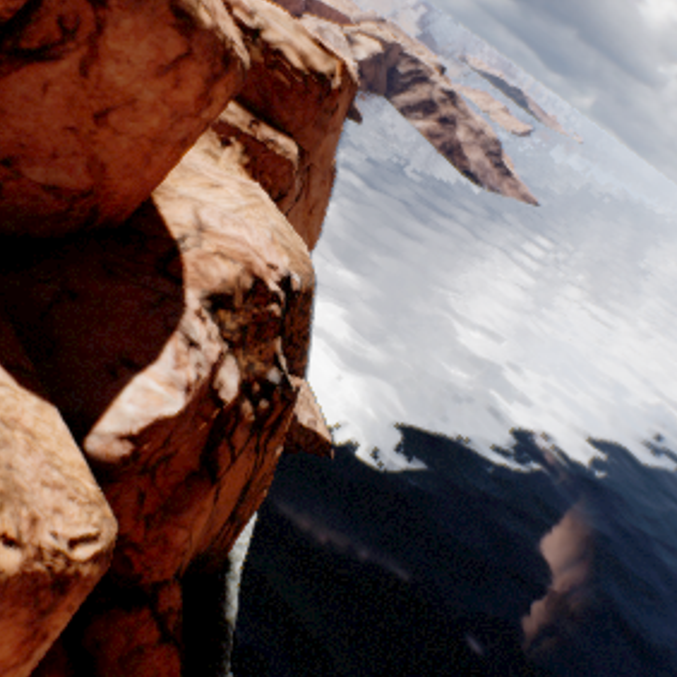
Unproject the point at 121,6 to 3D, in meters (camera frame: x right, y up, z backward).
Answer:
(-5.95, 9.09, -19.72)

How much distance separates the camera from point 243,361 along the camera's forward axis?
87.1 feet

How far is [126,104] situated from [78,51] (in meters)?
2.42

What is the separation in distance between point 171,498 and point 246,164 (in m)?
21.0

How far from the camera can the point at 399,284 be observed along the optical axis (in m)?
79.9

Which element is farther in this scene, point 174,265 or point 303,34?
point 303,34

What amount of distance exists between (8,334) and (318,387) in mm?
37588

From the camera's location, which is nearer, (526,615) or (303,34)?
(303,34)

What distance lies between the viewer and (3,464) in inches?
631

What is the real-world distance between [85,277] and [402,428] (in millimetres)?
37829

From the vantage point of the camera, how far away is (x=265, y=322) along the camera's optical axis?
2727cm

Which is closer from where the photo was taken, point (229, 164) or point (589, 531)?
point (229, 164)

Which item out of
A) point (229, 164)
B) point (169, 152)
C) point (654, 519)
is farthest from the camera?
point (654, 519)

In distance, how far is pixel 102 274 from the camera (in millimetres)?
24251

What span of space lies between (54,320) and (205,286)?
5.25 m

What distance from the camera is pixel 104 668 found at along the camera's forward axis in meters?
25.1

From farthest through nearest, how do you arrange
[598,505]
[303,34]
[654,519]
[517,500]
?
[654,519] > [598,505] > [517,500] > [303,34]

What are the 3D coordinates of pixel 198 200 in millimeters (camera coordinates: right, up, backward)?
(-5512, 5448, -28993)

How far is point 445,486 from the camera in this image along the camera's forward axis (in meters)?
56.2

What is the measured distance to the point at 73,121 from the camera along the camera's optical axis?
2123cm

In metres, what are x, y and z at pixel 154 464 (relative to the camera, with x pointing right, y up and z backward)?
(-5.47, -3.57, -22.72)

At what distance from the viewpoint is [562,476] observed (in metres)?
69.2

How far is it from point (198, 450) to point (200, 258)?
658 centimetres
